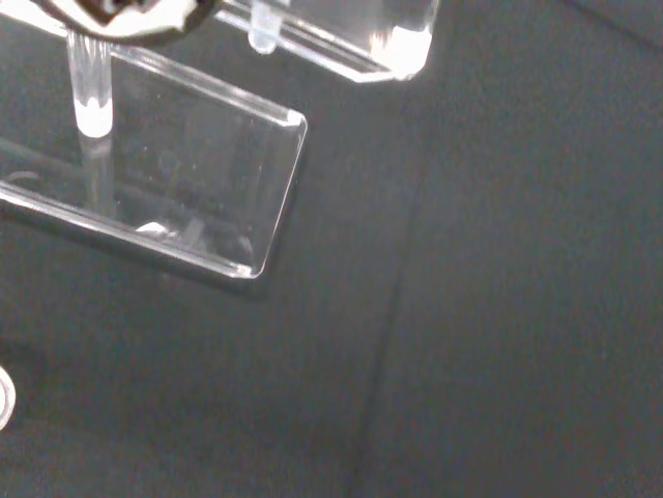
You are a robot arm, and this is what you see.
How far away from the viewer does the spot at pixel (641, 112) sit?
Roughly 43.6 cm.
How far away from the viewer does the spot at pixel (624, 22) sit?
Roughly 45.4 cm.
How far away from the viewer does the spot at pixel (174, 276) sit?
Roughly 30.6 cm.
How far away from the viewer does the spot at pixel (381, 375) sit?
Roughly 32.8 cm.
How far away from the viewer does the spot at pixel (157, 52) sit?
Roughly 33.4 cm.
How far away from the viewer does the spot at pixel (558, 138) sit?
Roughly 40.7 cm.
